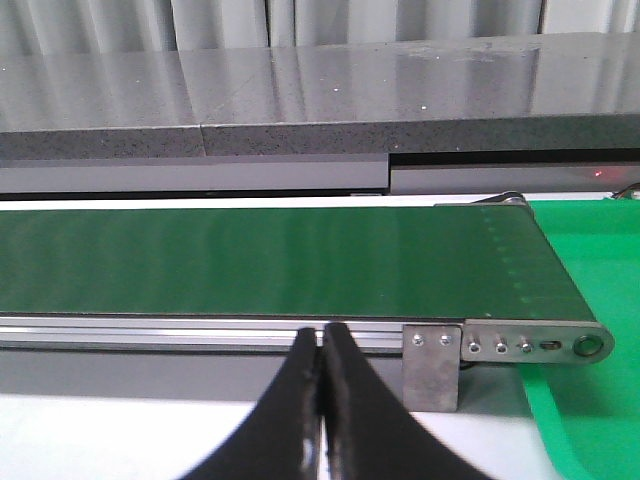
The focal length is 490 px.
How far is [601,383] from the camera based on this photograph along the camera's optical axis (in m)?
0.32

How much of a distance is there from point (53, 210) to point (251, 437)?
0.45 metres

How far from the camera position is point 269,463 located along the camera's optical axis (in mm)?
64

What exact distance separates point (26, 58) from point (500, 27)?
1049 mm

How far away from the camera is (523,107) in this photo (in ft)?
1.86

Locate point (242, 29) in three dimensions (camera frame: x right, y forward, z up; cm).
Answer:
(-16.7, 111.5, 44.8)

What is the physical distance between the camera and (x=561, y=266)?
0.33 meters

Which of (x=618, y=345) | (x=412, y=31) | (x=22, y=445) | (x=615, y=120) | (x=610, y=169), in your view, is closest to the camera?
(x=22, y=445)

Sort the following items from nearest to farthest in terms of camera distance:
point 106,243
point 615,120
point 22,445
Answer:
1. point 22,445
2. point 106,243
3. point 615,120

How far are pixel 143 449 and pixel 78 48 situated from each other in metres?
1.19

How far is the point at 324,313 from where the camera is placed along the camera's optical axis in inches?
11.72

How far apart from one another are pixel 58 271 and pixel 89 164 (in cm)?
31.3

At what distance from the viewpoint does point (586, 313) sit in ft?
0.93

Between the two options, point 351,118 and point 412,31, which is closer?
point 351,118

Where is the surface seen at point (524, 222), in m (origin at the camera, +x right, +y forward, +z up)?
(0.160, 0.383, 0.005)

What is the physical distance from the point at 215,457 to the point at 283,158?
21.31 inches

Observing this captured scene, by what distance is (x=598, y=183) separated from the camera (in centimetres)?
58.1

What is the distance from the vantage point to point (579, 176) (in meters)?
0.58

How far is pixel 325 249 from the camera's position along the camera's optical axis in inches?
14.33

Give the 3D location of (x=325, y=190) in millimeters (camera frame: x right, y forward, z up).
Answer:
(11, 619, 48)

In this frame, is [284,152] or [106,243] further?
[284,152]

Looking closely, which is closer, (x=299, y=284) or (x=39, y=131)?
(x=299, y=284)

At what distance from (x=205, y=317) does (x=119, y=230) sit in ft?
0.50
